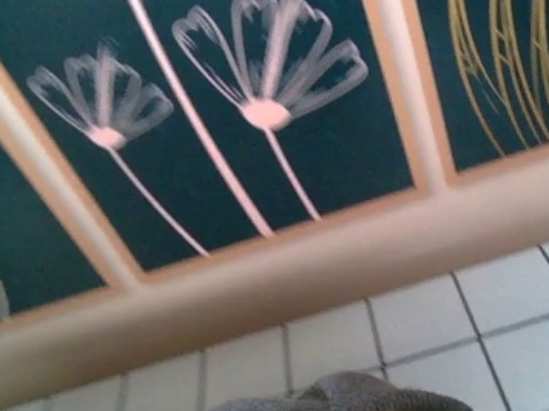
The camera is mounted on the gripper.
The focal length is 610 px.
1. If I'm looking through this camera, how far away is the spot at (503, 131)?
58.5 centimetres
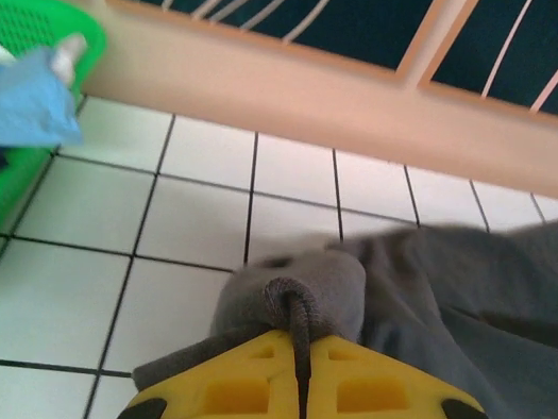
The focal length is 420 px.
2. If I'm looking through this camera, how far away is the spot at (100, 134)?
44.8 centimetres
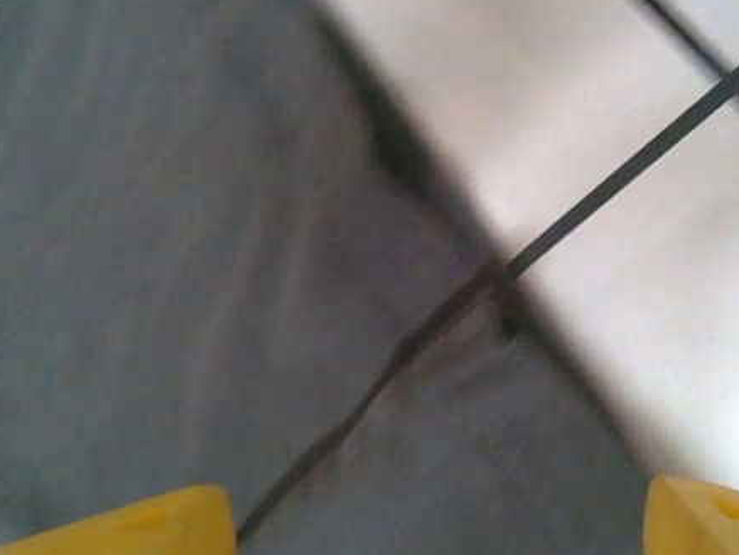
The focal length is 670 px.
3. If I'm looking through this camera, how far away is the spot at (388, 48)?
17.1 centimetres
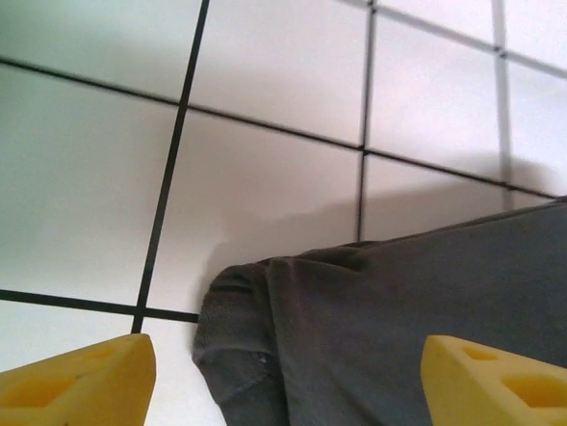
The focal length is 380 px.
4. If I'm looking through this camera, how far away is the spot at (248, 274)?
17.0 centimetres
